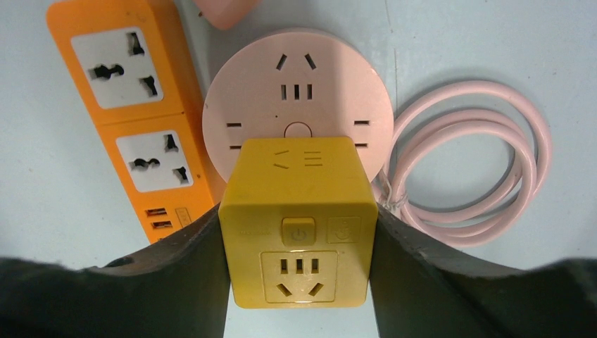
Point column 472, row 19 lies at roughly 6.2 in from the camera.
Measured in 3D, the distance from point column 228, row 44 to point column 325, row 125 is 2.7 in.
From where the picture was taken, point column 228, row 44 is about 6.5 in away.
The depth at point column 325, row 125 is 6.2 in.
The actual distance between point column 405, row 50 and point column 472, row 19 is close to 1.5 in.
